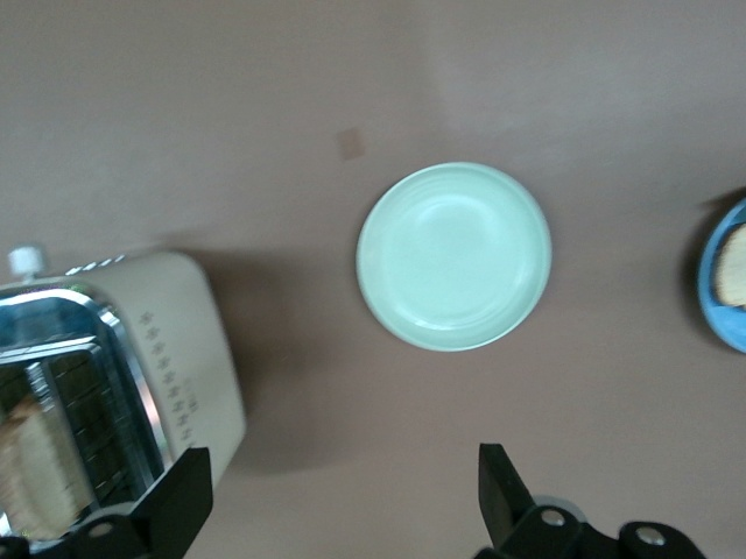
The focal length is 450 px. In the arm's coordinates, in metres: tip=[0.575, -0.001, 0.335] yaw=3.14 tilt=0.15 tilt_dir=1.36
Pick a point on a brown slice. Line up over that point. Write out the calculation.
Brown slice: pixel (29, 465)
Spot straight below the gripper: (376, 269)
Error right in the picture ≈ -0.246 m
Error up in the picture ≈ -0.098 m
Picture right, in the arm's axes = (cos(yaw), sin(yaw)) = (cos(3.14), sin(3.14)) = (-1.000, 0.002)
Picture up, in the arm's axes = (-sin(yaw), cos(yaw)) = (-0.002, -1.000)
Move = error right × picture right + error up × picture up = -0.246 × (-1.000, 0.002) + (-0.098) × (-0.002, -1.000) = (0.246, 0.098) m
Target = tip + move = (0.575, -0.001) + (0.246, 0.098) = (0.821, 0.097) m
Distance to move = √(0.246² + 0.098²) = 0.265 m
Lined up before the move (within 0.02 m)? 0.265 ≥ 0.02, so no
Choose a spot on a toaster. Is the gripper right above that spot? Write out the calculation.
Toaster: pixel (174, 351)
Spot straight below the gripper: (376, 269)
Error right in the picture ≈ -0.173 m
Error up in the picture ≈ -0.044 m
Picture right, in the arm's axes = (cos(yaw), sin(yaw)) = (cos(3.14), sin(3.14)) = (-1.000, 0.002)
Picture up, in the arm's axes = (-sin(yaw), cos(yaw)) = (-0.002, -1.000)
Move = error right × picture right + error up × picture up = -0.173 × (-1.000, 0.002) + (-0.044) × (-0.002, -1.000) = (0.173, 0.044) m
Target = tip + move = (0.575, -0.001) + (0.173, 0.044) = (0.748, 0.043) m
Distance to move = √(0.173² + 0.044²) = 0.179 m
Lined up (within 0.02 m)? 0.179 ≥ 0.02, so no
